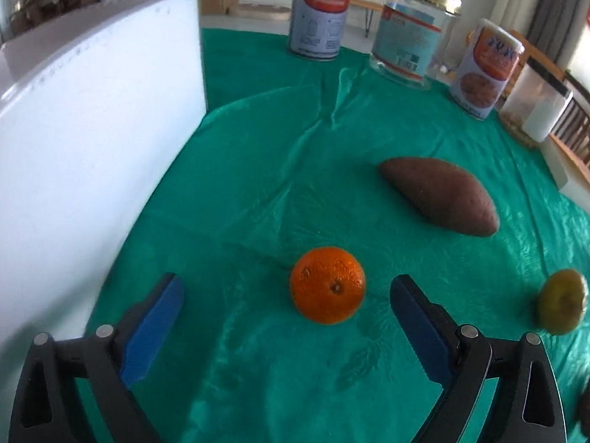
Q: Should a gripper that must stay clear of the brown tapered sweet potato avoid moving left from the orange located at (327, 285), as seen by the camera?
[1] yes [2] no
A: 2
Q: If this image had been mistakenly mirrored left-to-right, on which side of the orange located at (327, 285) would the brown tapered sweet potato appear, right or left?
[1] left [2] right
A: 1
